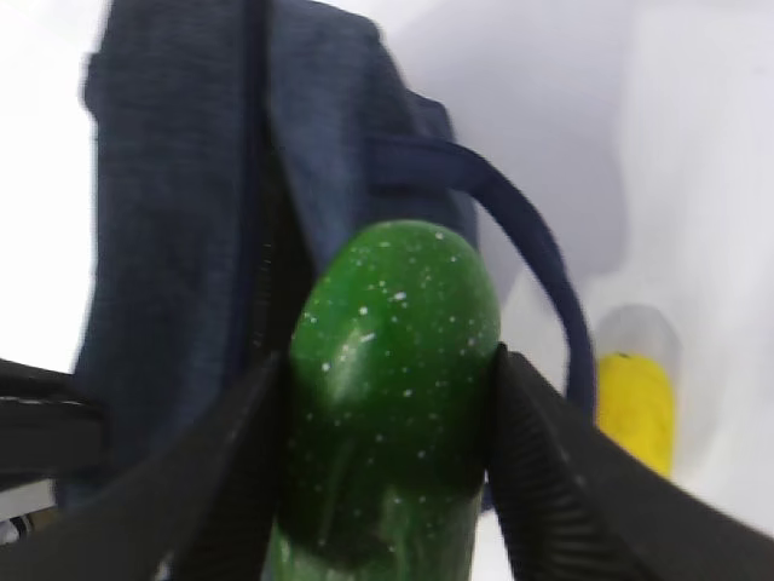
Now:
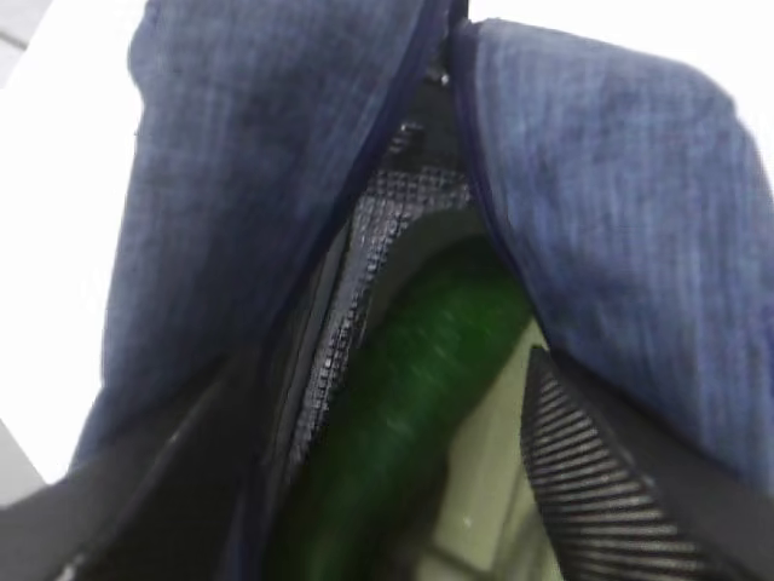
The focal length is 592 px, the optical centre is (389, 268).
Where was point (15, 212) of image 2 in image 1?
out of view
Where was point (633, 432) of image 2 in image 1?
on the gripper
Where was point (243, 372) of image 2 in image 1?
on the gripper
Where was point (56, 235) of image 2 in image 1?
[24, 247]
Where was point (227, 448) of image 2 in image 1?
on the gripper
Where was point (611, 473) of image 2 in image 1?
on the gripper
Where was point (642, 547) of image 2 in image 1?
on the gripper
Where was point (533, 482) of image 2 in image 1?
on the gripper
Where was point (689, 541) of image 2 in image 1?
on the gripper
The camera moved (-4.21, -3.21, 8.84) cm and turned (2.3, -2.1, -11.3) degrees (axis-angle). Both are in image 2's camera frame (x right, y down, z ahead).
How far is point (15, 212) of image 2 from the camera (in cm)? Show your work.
Match in image 1: out of view, so can't triangulate
Depth by eye ≈ 46.4 cm
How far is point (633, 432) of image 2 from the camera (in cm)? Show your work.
Match in image 1: it moves with the camera, so can't triangulate
Depth by eye ≈ 8.6 cm
